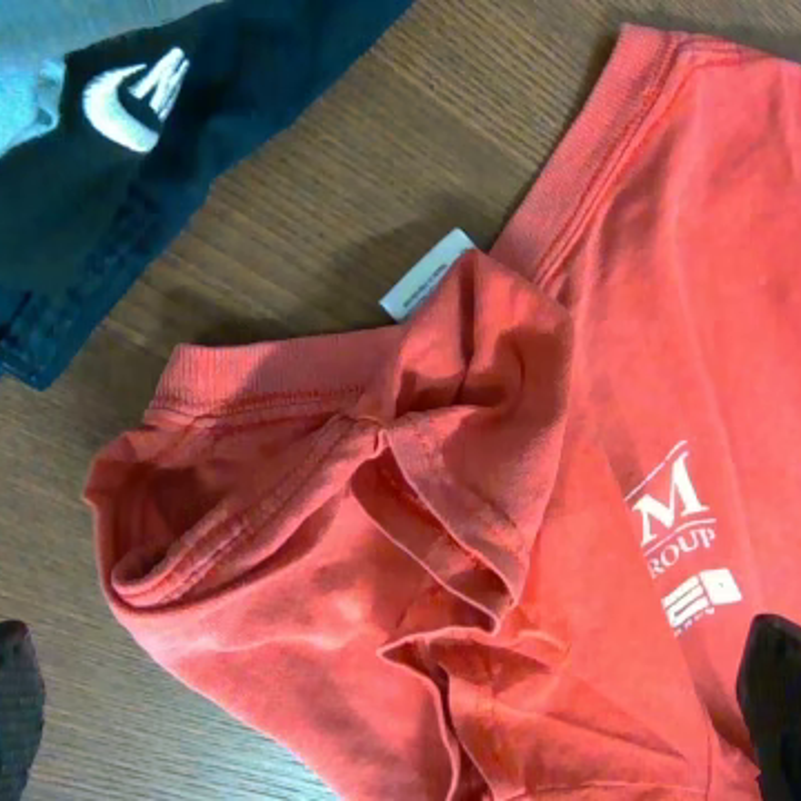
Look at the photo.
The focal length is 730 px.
(1) The gripper needs to line up with the white chest logo @ (x=119, y=125); what side-to-side move does that take in inches?
Solution: Left: 2.2 in.
(2) The gripper needs to line up with the T-shirt @ (x=722, y=410); what side-to-side move does that take in inches?
Solution: Right: 4.5 in.
(3) For the gripper to line up with the white chest logo @ (x=119, y=125), what vertical move in the gripper frame is needed in inches?
Solution: Up: 2.3 in.
(4) Is the T-shirt @ (x=722, y=410) still farther away than 2.9 in along the line the tool tip is pointing? Write 1 for yes and 0 for no.
Solution: 1
